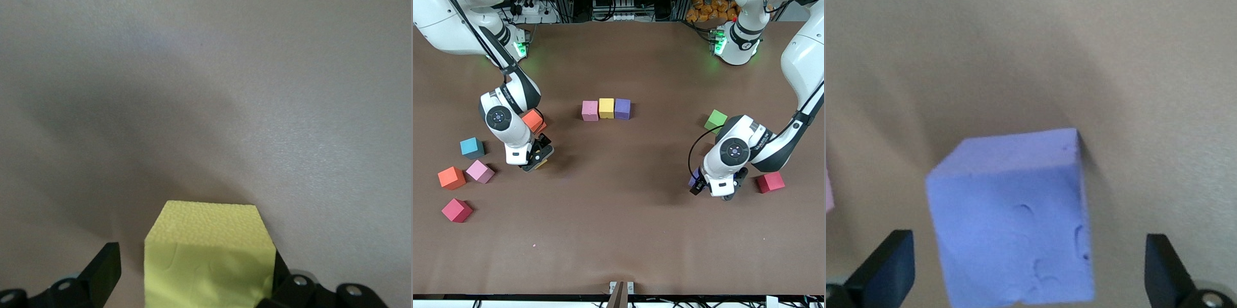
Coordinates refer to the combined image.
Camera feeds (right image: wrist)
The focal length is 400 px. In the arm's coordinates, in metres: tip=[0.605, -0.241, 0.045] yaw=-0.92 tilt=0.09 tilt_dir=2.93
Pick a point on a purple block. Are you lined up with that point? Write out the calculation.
Purple block: pixel (1011, 234)
Where the gripper would land: (1030, 254)
Error right in the image ≈ -0.006 m
Error up in the image ≈ 0.013 m
Image right, in the arm's axes = (cos(yaw), sin(yaw)) = (cos(-0.92), sin(-0.92)) = (0.606, -0.796)
Image up, in the arm's axes = (-sin(yaw), cos(yaw)) = (0.796, 0.606)
Move = error right * image right + error up * image up = -0.006 * (0.606, -0.796) + 0.013 * (0.796, 0.606) = (0.007, 0.013) m
Target = tip + move = (0.605, -0.241) + (0.007, 0.013) = (0.612, -0.228) m
Length of the move = sqrt(0.007^2 + 0.013^2) = 0.015 m
Lined up (within 0.02 m)? 0.015 < 0.02, so yes
